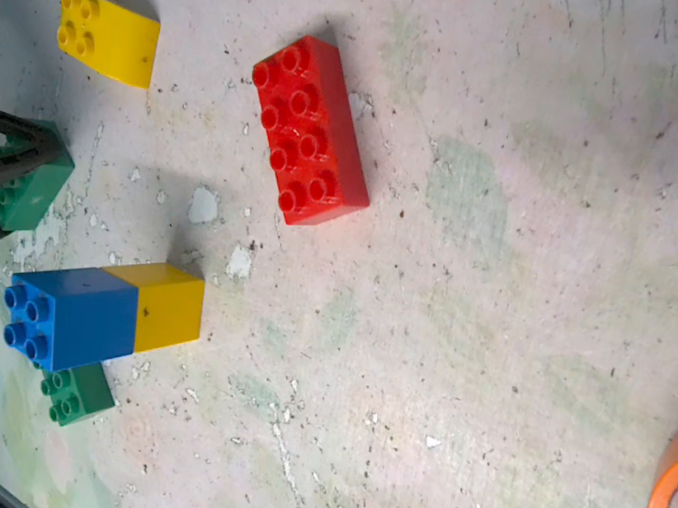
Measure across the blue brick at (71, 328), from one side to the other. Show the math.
True span ≈ 4.2 cm
Edge pixels: (67, 270), (75, 367)
Span in pixels = √((75 - 67)² + (367 - 270)²) = 97 px
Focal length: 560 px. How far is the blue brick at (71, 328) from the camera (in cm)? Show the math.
Distance from the camera = focal length × true span / span in pixels = 560 × 4.2 / 97 = 24.2 cm
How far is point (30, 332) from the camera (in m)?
0.244
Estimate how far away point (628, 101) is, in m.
0.185
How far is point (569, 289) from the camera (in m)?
0.203
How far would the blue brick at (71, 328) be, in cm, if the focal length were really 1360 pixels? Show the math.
Distance from the camera = focal length × true span / span in pixels = 1360 × 4.2 / 97 = 58.9 cm
